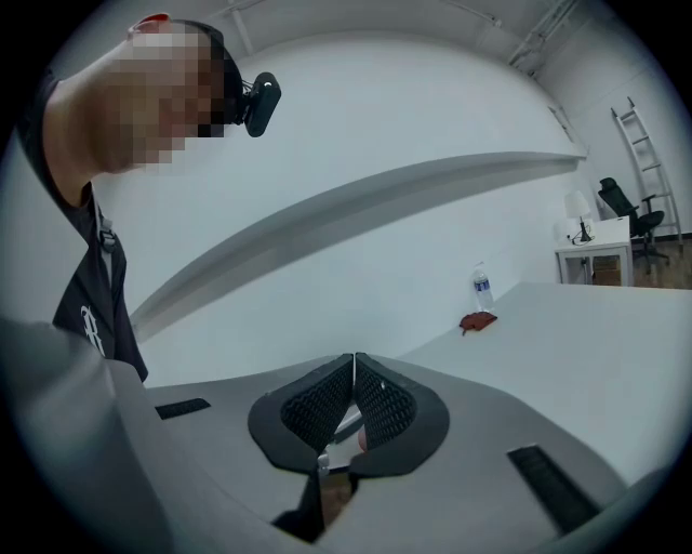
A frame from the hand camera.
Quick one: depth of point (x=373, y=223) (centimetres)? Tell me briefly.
From where the picture was taken, point (x=373, y=223) is about 61.5 cm away.
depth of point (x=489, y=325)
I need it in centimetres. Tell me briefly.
The camera sees point (x=489, y=325) at a depth of 54.8 cm.
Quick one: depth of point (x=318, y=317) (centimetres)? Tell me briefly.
The range from the camera to point (x=318, y=317) is 61.0 cm.
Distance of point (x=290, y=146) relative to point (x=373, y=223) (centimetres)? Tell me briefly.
distance from point (x=373, y=223) to point (x=290, y=146) is roughly 40.0 cm
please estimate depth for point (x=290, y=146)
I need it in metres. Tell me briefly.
Relative to the camera, point (x=290, y=146) sits at a depth of 0.431 m.
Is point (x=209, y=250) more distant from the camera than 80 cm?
Nope
